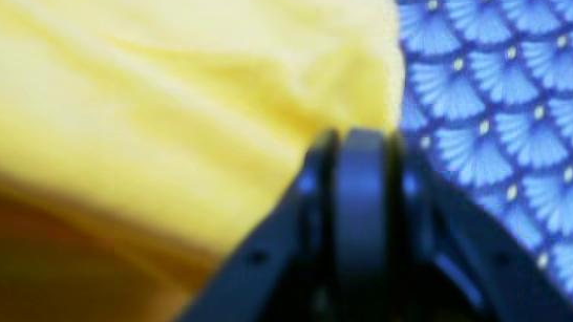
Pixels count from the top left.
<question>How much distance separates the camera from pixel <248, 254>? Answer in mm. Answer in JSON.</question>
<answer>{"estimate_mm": 87}</answer>
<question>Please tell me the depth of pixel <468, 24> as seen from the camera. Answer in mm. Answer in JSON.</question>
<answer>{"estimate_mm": 228}</answer>
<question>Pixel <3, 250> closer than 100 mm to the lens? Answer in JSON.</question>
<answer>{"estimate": false}</answer>
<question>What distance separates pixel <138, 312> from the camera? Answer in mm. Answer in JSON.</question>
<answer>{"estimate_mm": 170}</answer>
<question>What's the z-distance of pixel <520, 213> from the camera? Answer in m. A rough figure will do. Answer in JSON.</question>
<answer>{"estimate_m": 0.20}</answer>
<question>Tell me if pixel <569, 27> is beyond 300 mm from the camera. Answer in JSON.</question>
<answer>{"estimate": false}</answer>
